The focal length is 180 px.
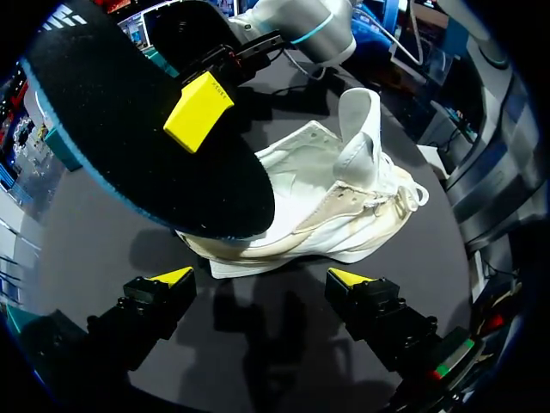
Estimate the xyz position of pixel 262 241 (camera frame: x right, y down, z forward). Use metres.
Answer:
(-0.004, 0.025, 0.123)

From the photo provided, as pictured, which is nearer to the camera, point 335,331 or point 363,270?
point 335,331

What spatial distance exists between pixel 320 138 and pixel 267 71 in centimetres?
47.1

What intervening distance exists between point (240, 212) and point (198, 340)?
0.537 feet

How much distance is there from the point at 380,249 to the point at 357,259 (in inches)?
1.87

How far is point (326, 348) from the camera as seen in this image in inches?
5.74

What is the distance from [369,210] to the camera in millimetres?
145

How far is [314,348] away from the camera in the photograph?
0.483 ft

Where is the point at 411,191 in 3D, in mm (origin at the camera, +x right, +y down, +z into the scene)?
(148, -14, 145)

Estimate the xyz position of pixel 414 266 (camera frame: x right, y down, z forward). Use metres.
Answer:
(0.210, 0.088, 0.186)

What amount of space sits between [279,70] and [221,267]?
56.1cm

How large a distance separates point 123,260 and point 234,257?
0.186m

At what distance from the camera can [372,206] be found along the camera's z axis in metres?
0.132

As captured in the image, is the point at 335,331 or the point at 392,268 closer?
the point at 335,331

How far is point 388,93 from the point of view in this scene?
7.095ft

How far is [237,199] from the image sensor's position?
0.341ft

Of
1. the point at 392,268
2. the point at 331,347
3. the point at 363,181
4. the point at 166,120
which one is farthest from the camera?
the point at 392,268

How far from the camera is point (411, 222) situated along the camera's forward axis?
218 mm

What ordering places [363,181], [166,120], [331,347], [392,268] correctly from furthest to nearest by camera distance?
[392,268]
[331,347]
[363,181]
[166,120]

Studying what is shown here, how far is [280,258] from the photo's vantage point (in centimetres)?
15.4

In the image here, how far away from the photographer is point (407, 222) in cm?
21.9

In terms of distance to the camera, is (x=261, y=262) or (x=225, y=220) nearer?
(x=225, y=220)

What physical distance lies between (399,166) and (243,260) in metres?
0.319
